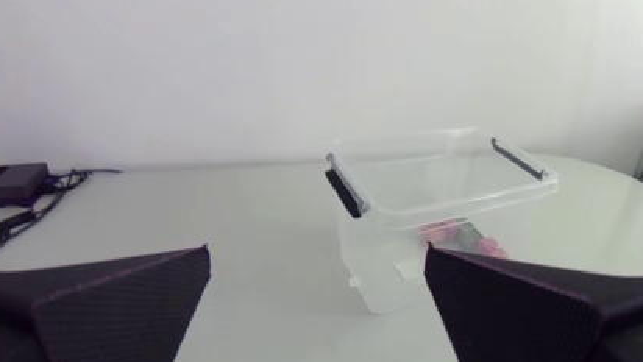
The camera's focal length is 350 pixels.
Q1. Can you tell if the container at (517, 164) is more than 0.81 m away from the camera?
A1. no

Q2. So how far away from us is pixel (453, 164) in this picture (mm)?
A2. 571 mm

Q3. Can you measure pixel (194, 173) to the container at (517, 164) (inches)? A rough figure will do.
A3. 25 in

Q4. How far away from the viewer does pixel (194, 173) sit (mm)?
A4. 759 mm

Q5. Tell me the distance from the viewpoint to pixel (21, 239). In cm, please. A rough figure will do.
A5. 50 cm

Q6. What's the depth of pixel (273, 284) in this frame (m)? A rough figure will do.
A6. 0.48 m

